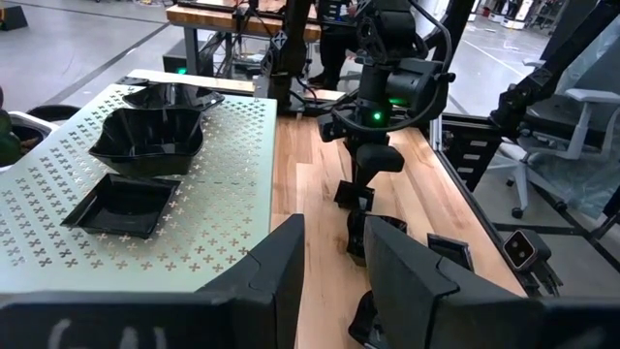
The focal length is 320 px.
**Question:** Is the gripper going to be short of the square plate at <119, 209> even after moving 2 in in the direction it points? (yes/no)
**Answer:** yes

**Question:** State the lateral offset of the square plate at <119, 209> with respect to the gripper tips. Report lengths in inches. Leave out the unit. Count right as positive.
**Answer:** -6.4

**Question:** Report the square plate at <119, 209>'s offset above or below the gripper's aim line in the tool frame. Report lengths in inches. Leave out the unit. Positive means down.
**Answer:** 2.1

